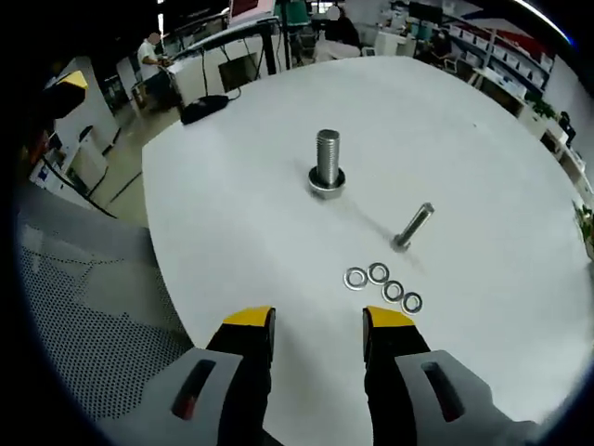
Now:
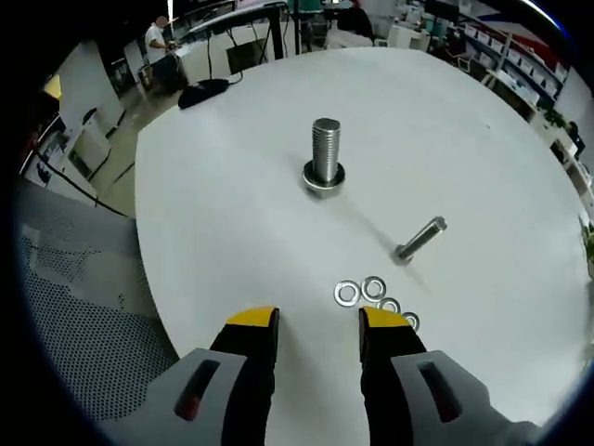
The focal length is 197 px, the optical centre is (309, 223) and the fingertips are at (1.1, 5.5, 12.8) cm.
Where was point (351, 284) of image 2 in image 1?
[358, 271]
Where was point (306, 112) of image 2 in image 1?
[305, 124]
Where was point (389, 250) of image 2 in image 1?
[389, 240]
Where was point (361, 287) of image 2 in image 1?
[367, 273]
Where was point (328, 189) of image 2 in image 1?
[330, 190]
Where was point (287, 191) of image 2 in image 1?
[294, 195]
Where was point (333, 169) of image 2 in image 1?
[335, 173]
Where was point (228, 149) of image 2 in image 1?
[235, 160]
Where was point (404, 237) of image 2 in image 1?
[400, 228]
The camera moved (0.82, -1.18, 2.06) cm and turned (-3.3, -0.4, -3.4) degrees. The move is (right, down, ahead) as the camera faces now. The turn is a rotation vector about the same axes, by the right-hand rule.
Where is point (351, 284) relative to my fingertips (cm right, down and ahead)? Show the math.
Same point in image 1: (358, 271)
Lens distortion: small
With the camera's turn undone = (358, 271) rotated by (3.3, 0.4, 3.4) degrees = (356, 262)
Shift in y = 262 - 284 = -22 px
Pixels from centre = 262 - 223 = 39 px
Depth = (focal length × move down - pixels from centre × move ahead) / shift = (197 × (-1.18) - 39 × 2.06) / (-22) = (-232.46 - 80.34) / (-22) = -312.8 / (-22) = 14.2 cm
Right of the camera ≈ 3.1 cm
Down from the camera ≈ 4.7 cm
Offset = (right, down, depth) - fingertips = (3.1, 4.7, 14.2) - (1.1, 5.5, 12.8) = (2.0, -0.8, 1.4) cm
Is that point where the fingertips would close? maybe
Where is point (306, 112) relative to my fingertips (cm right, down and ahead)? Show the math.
Same point in image 1: (305, 124)
Lens distortion: too large to triangulate
Depth by eye ≈ 23.4 cm
Right of the camera ≈ -0.4 cm
Down from the camera ≈ -14.7 cm
Offset = (right, down, depth) - fingertips = (-0.4, -14.7, 23.4) - (1.1, 5.5, 12.8) = (-1.5, -20.2, 10.6) cm
Is that point where the fingertips would close? no
